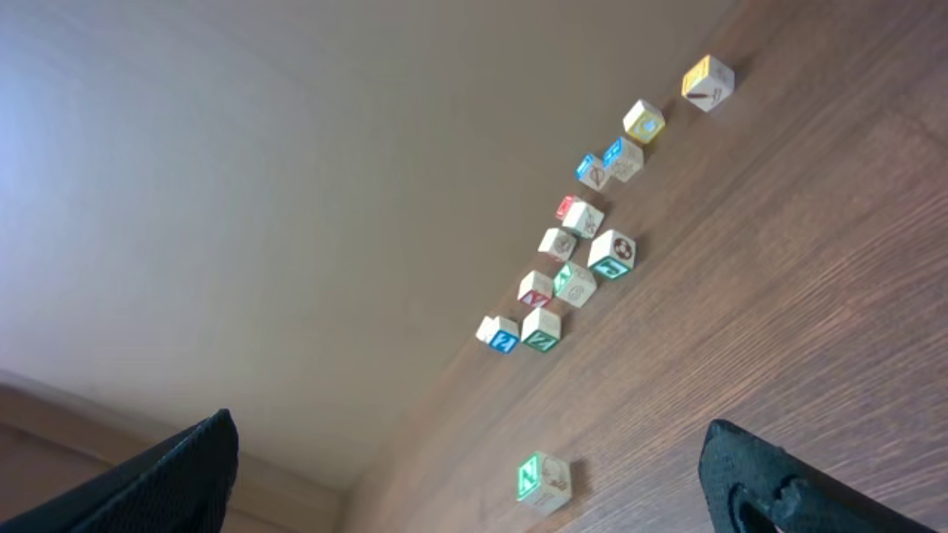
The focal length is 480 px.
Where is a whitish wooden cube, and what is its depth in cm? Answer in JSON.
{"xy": [544, 481], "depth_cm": 35.5}
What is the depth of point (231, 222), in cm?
68.6
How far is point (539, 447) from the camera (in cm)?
43.2
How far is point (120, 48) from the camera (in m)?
0.56
